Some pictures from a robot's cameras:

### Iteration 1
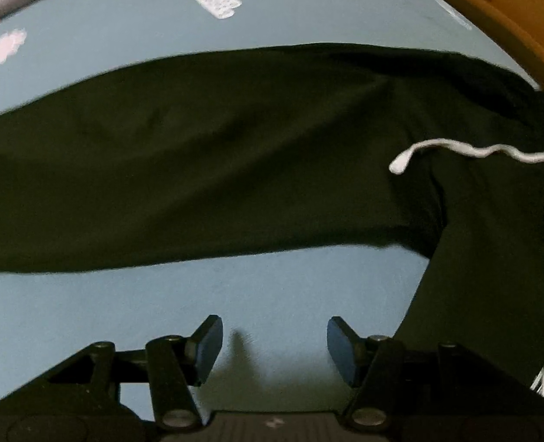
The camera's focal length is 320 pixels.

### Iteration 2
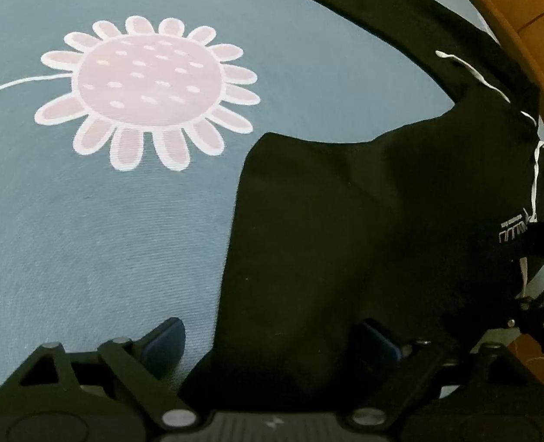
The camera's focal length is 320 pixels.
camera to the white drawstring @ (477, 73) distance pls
~37.5 cm
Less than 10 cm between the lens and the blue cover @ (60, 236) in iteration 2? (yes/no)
no
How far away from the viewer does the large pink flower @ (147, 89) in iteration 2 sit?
~17.2 cm
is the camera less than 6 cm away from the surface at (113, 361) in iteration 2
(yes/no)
no
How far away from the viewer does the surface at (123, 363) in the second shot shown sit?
~8.3 cm
